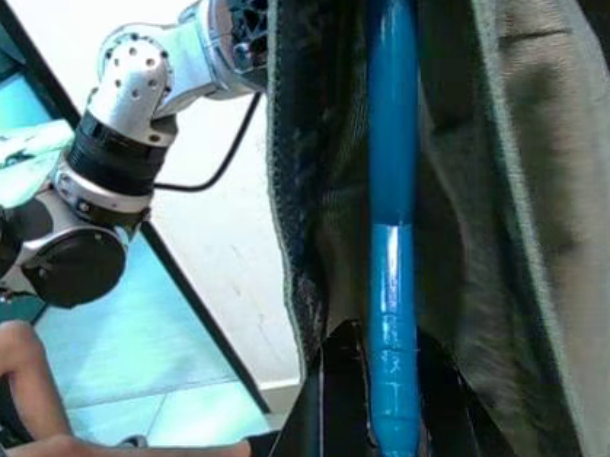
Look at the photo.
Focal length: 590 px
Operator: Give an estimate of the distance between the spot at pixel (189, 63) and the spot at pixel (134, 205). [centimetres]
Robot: 11.1 cm
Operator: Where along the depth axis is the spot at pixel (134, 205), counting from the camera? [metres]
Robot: 0.403 m
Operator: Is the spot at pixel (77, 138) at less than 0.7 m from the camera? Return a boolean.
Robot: True
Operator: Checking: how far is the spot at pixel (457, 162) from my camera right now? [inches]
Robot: 4.0 in
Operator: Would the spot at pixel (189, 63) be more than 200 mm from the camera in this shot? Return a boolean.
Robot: True
